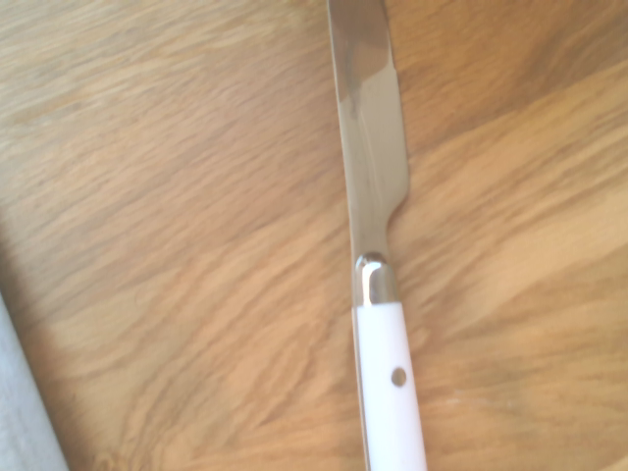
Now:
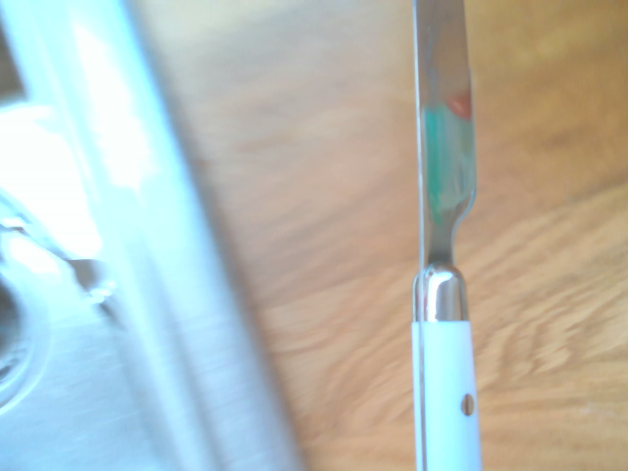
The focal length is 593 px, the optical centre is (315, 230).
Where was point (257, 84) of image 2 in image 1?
[13, 38]
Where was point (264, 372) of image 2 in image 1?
[50, 406]
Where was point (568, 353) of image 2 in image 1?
[426, 333]
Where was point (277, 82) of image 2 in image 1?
[38, 34]
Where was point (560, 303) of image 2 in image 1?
[412, 274]
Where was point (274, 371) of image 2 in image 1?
[63, 403]
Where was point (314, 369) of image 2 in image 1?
[117, 394]
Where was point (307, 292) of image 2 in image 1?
[100, 297]
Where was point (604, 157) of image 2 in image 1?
[448, 94]
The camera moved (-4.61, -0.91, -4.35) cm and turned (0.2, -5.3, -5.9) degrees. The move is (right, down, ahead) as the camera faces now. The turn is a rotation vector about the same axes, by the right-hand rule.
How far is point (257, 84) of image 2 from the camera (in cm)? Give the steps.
In image 1: (13, 38)
Lens distortion: small
Corrected for the turn = (13, 38) rotated by (-0.2, 5.3, 5.9) degrees = (99, 22)
Shift in x = 99 - 257 = -158 px
Pixels from centre = 99 - 315 = -216 px
Depth = (focal length × move right - pixels from centre × move ahead) / shift = (593 × (-4.61) - (-216) × (-4.35)) / (-158) = (-2733.73 - 939.6) / (-158) = -3673.33 / (-158) = 23.2 cm
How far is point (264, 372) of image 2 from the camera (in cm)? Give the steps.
In image 1: (50, 406)
Lens distortion: small
Corrected for the turn = (50, 406) rotated by (-0.2, 5.3, 5.9) degrees = (97, 377)
Shift in x = 97 - 264 = -167 px
Pixels from centre = 97 - 315 = -218 px
Depth = (focal length × move right - pixels from centre × move ahead) / shift = (593 × (-4.61) - (-218) × (-4.35)) / (-167) = (-2733.73 - 948.3) / (-167) = -3682.03 / (-167) = 22.0 cm
